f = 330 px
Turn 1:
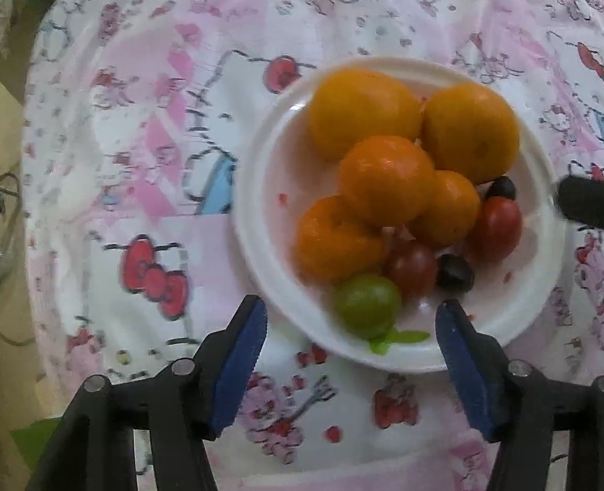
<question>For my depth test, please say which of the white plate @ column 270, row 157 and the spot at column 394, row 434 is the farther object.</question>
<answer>the white plate @ column 270, row 157</answer>
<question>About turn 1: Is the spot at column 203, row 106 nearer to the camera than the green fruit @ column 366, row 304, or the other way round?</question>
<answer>the green fruit @ column 366, row 304</answer>
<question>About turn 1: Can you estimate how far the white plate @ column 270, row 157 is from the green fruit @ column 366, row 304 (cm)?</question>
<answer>9.8 cm</answer>
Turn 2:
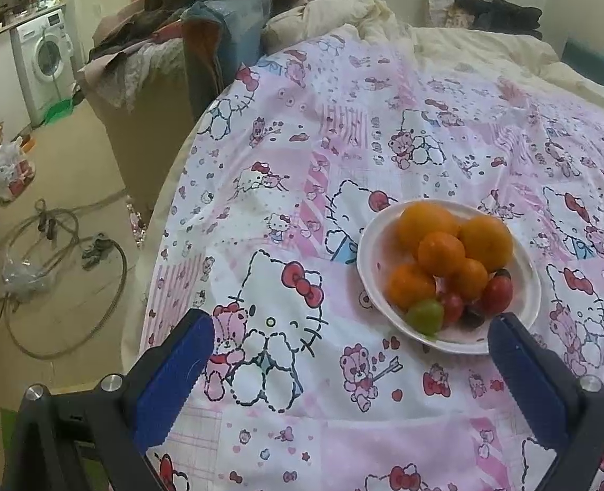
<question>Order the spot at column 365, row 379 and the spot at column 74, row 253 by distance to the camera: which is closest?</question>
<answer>the spot at column 365, row 379</answer>
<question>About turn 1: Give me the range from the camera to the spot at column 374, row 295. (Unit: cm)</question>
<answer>14.4 cm</answer>
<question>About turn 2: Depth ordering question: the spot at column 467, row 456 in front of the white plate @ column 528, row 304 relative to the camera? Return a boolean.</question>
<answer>true</answer>
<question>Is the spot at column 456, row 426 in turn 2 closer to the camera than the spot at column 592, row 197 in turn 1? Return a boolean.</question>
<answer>false</answer>
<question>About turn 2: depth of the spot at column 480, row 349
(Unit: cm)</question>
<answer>23.3 cm</answer>
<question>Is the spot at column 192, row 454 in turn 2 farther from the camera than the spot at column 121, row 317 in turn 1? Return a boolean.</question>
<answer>true</answer>
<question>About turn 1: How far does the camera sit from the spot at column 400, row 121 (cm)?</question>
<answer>15.4 cm</answer>
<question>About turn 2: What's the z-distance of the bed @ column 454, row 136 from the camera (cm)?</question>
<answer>49.5 cm</answer>
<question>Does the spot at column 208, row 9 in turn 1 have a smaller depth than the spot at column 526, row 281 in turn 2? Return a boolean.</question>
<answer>true</answer>
